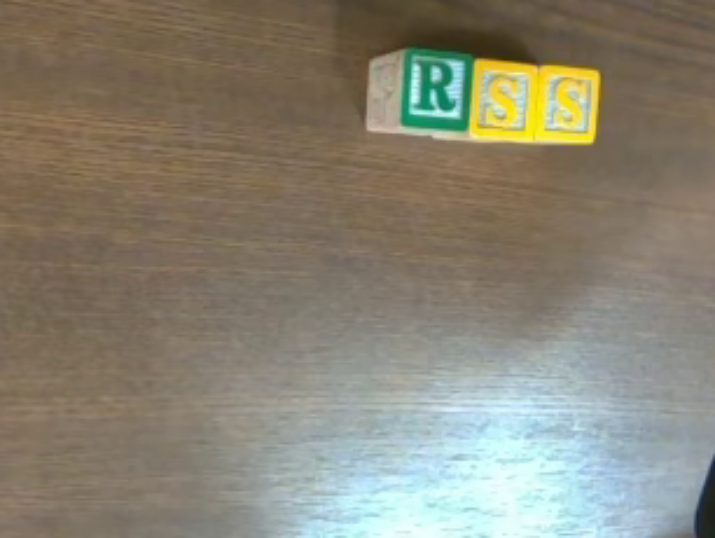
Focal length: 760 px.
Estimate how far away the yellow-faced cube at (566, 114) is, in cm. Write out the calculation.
Physical span ≈ 3.0 cm
Edges: (565, 142), (570, 68)
Apparent span = √((570 - 565)² + (142 - 68)²) = 74 px
Distance from the camera = focal length × physical span / apparent span = 760 × 3.0 / 74 = 30.8 cm
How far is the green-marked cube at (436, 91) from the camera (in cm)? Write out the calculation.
Physical span ≈ 2.9 cm
Edges: (436, 52), (436, 129)
Apparent span = 129 - 52 = 77 px
Distance from the camera = focal length × physical span / apparent span = 760 × 2.9 / 77 = 28.6 cm
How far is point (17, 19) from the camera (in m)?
0.269
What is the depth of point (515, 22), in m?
0.332
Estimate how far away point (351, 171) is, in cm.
31.5
